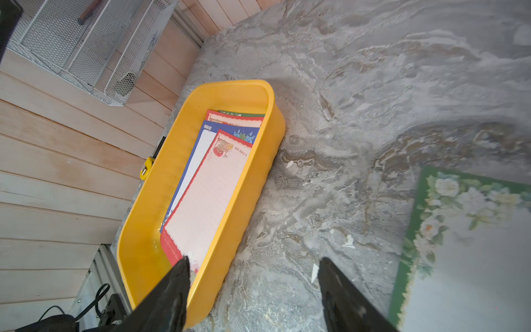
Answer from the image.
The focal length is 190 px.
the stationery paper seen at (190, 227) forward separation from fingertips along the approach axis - 198mm
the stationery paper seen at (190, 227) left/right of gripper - Left
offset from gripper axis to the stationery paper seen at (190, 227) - 123mm to the left, then 168mm down
